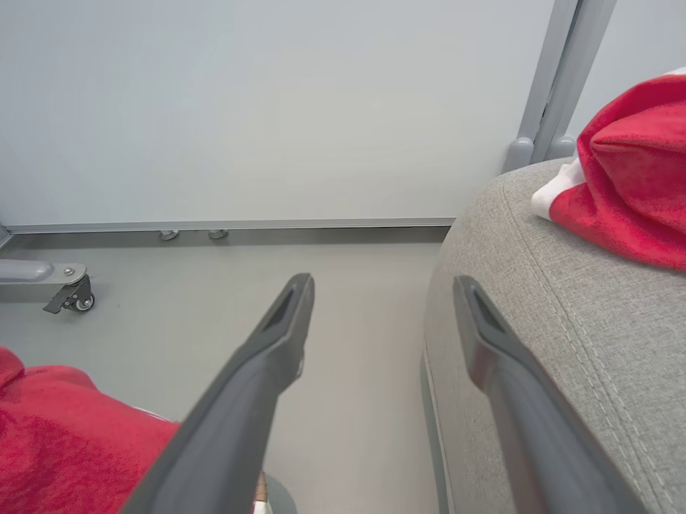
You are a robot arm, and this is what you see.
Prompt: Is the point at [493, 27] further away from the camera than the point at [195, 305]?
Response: No

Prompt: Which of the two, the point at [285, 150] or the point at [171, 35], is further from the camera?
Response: The point at [285, 150]

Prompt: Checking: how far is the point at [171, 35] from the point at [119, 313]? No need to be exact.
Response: 46 cm

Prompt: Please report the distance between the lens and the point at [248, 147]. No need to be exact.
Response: 58 cm

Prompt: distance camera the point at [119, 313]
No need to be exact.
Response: 64 cm

